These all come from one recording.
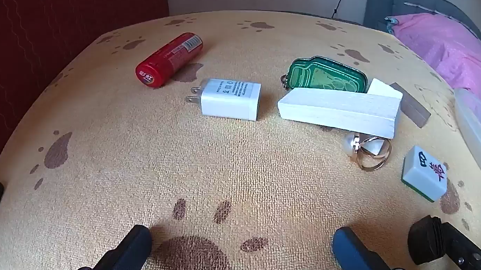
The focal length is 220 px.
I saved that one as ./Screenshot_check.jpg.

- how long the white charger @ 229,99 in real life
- 1.7 in.
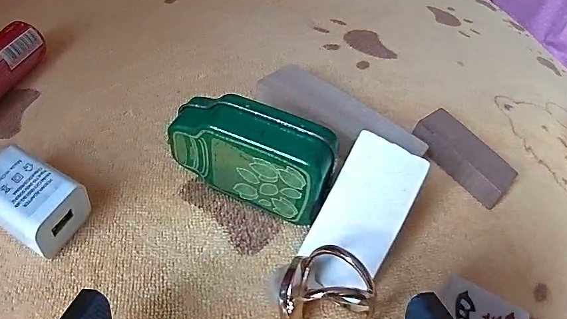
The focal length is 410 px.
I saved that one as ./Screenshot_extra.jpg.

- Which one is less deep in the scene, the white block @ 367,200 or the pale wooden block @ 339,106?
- The white block.
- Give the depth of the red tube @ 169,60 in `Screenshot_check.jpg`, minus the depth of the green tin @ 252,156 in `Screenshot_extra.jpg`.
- 1.7 in.
